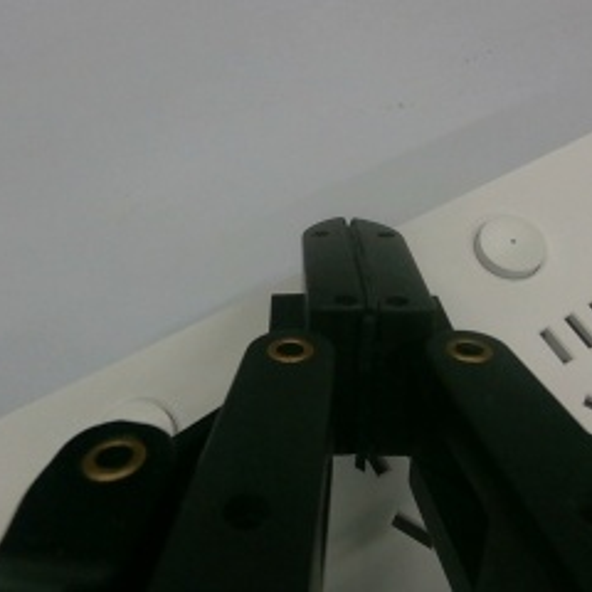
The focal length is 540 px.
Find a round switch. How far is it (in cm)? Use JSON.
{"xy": [511, 240], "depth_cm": 11.6}
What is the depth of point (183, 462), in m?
0.07
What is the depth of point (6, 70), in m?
0.19
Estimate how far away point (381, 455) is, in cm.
8.7
